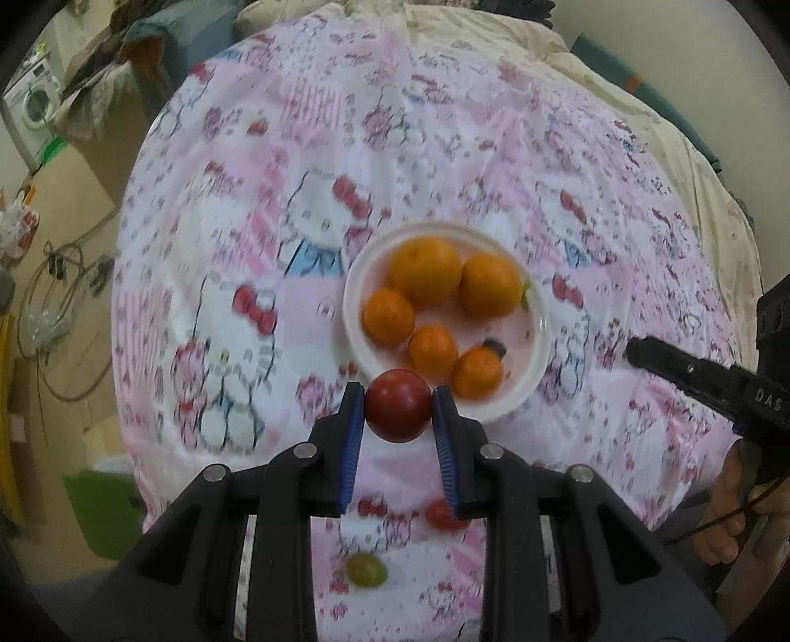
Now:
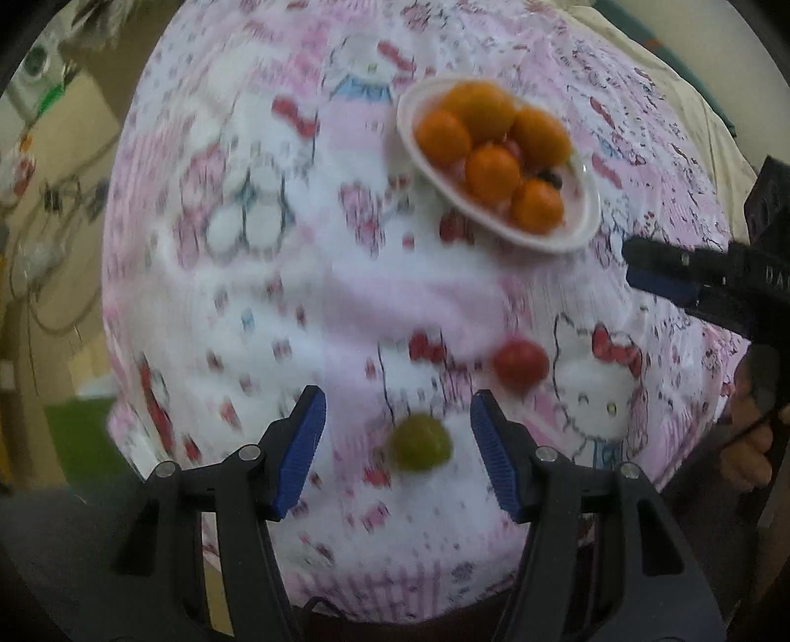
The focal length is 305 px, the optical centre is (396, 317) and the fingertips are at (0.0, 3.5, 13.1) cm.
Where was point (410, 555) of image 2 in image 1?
[364, 633]
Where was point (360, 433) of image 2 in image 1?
[325, 563]
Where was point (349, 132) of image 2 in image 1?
[303, 321]
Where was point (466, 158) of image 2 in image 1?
[409, 337]
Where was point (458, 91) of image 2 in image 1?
[404, 255]
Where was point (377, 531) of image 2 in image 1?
[341, 618]
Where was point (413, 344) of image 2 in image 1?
[360, 505]
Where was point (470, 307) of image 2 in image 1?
[408, 473]
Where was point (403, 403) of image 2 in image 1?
[354, 544]
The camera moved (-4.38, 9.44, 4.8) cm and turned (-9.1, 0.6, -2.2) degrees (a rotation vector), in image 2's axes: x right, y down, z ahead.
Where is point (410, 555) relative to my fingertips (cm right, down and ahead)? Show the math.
Same point in image 1: (364, 633)
Lens distortion: too large to triangulate
Depth ≈ 12.9 cm
Right of the camera ≈ 0.7 cm
Down from the camera ≈ 13.0 cm
From the fingertips = (right, down, depth) − fingertips = (0.7, 13.0, 12.9) − (0.0, 3.5, 13.1) = (0.7, 9.5, -0.2) cm
Between the fingers? no
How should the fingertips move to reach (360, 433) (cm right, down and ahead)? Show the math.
Same point in image 1: (325, 563)
Lens distortion: too large to triangulate
Depth ≈ 14.8 cm
Right of the camera ≈ -1.9 cm
Down from the camera ≈ 6.0 cm
From the fingertips = (right, down, depth) − fingertips = (-1.9, 6.0, 14.8) − (0.0, 3.5, 13.1) = (-1.9, 2.5, 1.7) cm
Between the fingers? no
